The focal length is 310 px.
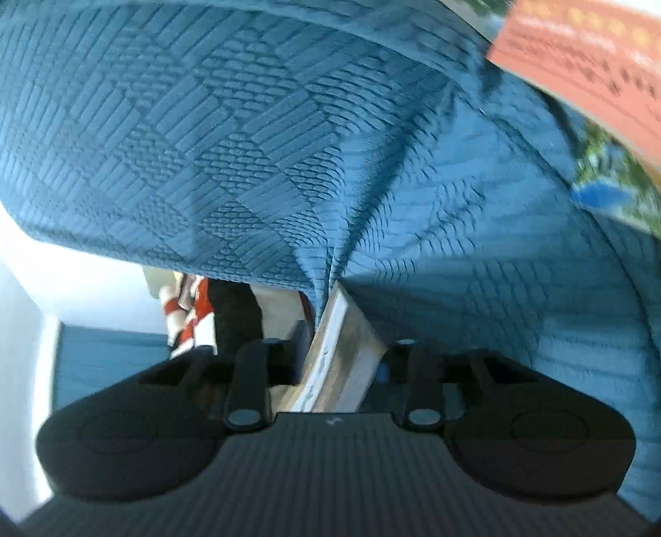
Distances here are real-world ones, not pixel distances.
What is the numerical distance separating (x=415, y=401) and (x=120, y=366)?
3524mm

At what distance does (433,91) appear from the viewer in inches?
7.25

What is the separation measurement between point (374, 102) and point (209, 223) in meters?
0.21

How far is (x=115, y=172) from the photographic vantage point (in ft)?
0.75

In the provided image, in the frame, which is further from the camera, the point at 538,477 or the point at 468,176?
the point at 468,176

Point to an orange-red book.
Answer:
(587, 83)

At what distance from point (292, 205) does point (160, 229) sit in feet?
0.50

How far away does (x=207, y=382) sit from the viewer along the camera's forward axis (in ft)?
0.24

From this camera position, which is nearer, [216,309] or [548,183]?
[548,183]

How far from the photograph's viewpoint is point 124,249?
318 millimetres

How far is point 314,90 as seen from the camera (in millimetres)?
196

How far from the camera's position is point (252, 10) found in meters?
0.12

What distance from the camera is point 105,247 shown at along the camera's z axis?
0.31m

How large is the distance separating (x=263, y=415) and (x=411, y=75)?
8.17 inches

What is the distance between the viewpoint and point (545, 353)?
4.52 inches

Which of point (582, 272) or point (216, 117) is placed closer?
point (582, 272)

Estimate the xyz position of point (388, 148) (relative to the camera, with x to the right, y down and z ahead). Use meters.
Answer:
(0.040, -0.090, 0.227)

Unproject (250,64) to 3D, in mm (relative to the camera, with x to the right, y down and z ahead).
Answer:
(-59, -134, 170)
